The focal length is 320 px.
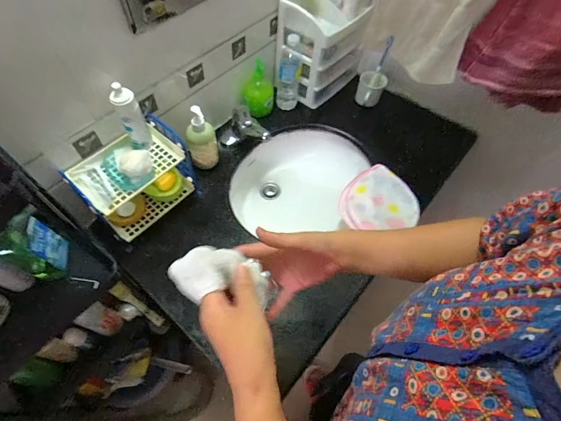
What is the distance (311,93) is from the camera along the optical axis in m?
1.009

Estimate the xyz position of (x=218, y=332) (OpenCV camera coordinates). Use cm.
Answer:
(-6.1, 11.7, 30.1)

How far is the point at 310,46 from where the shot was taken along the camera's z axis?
90.4 centimetres

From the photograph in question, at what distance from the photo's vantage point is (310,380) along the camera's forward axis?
57.8cm

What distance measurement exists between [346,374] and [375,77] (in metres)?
0.827

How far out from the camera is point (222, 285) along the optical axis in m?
0.329

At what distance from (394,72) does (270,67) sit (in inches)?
14.57

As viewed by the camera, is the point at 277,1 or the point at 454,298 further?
the point at 277,1

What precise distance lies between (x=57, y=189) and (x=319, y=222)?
74.4 cm

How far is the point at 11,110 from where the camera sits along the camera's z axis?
1.930 ft

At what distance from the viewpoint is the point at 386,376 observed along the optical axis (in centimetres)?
28.5

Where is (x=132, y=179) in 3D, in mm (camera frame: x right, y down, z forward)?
(-305, -64, 629)

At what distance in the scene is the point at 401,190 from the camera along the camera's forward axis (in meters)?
0.809

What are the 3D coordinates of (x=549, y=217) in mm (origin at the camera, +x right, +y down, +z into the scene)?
(237, 7, 302)

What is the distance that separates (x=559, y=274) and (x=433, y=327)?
3.90 inches

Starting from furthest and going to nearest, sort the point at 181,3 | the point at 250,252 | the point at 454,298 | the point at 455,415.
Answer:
the point at 181,3 > the point at 250,252 > the point at 454,298 > the point at 455,415

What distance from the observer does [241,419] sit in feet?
0.886

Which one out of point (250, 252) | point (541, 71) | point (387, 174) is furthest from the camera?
point (387, 174)

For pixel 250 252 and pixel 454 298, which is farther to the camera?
pixel 250 252

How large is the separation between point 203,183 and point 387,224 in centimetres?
48.2

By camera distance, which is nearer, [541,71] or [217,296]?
[217,296]

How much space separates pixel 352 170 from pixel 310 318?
532mm

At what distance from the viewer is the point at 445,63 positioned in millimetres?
776
